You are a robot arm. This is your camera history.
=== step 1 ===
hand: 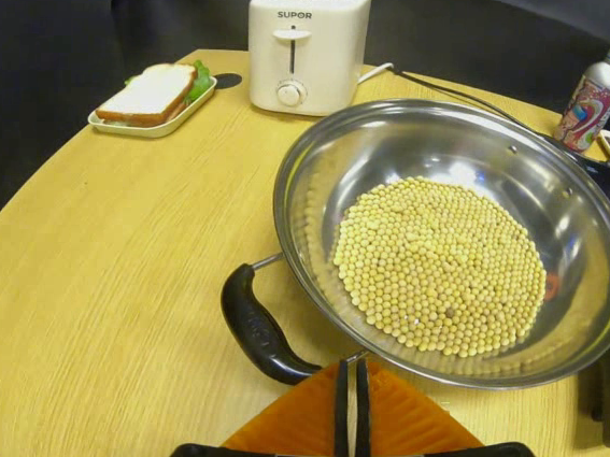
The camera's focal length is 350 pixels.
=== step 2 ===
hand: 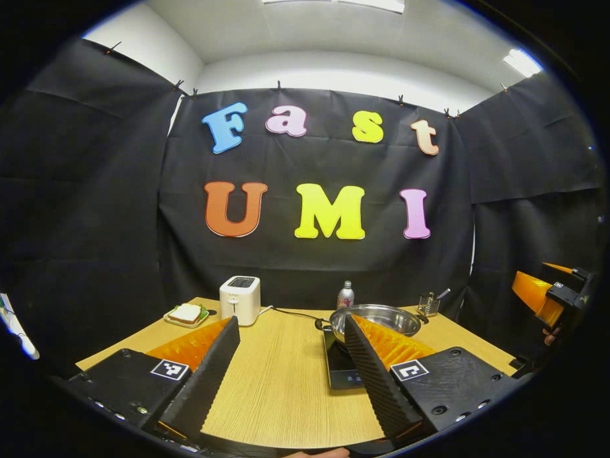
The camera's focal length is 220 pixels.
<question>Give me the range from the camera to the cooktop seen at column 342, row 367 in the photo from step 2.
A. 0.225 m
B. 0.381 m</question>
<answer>B.</answer>
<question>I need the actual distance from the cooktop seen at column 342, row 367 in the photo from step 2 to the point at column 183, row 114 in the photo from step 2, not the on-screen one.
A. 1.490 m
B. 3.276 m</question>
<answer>A.</answer>
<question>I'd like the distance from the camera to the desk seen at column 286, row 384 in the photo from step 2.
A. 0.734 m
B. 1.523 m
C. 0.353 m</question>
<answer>C.</answer>
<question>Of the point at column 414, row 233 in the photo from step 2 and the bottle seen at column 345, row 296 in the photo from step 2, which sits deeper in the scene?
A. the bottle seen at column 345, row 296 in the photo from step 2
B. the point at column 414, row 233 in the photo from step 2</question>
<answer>B.</answer>
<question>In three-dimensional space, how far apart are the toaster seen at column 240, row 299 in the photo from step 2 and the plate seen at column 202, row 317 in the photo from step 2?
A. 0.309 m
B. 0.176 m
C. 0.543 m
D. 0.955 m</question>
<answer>B.</answer>
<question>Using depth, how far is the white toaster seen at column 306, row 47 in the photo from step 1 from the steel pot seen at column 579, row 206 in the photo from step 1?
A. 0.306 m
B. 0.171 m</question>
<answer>A.</answer>
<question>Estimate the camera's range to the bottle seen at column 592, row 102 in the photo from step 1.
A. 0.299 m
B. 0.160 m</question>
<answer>A.</answer>
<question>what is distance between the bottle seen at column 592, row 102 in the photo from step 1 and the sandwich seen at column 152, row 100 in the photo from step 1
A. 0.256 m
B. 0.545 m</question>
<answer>B.</answer>
